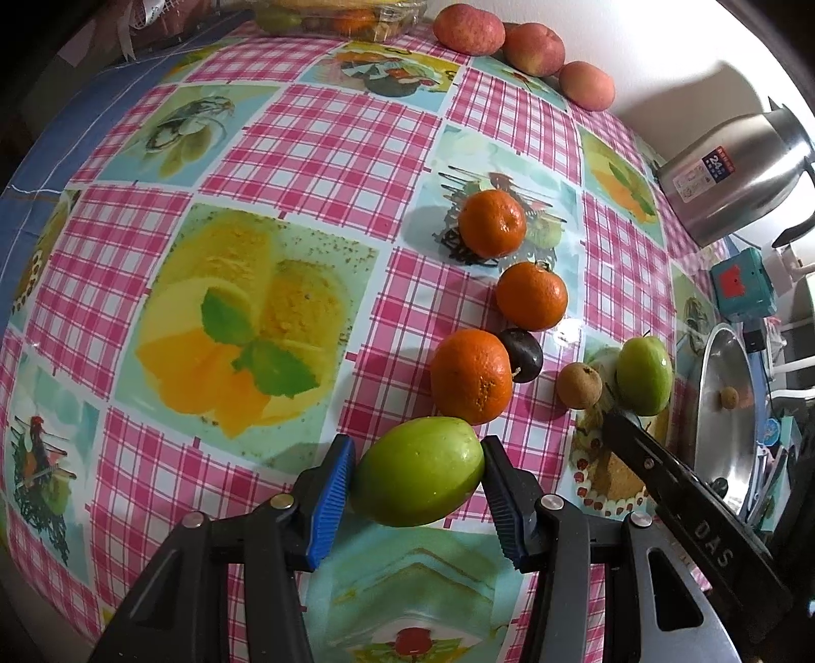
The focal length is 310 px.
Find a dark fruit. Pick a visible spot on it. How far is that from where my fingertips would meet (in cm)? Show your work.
Where the fingertips would meet: at (412, 441), depth ≈ 13.1 cm
Dark fruit: at (522, 346), depth ≈ 13.7 cm
Ahead = object depth - fingertip depth = 13.7 - 13.1 = 0.6 cm
Right of the fingertips ≈ 5.0 cm
Down from the fingertips ≈ -4.1 cm
Straight-line distance = sqrt(ahead^2 + right^2 + down^2) = sqrt(0.6^2 + 5.0^2 + (-4.1)^2) = 6.5 cm
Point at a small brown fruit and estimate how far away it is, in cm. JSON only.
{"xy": [578, 385], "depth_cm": 14.1}
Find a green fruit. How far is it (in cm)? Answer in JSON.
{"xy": [423, 468], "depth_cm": 9.4}
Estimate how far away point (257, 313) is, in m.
0.129
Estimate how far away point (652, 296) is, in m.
0.200
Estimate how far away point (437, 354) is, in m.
0.120
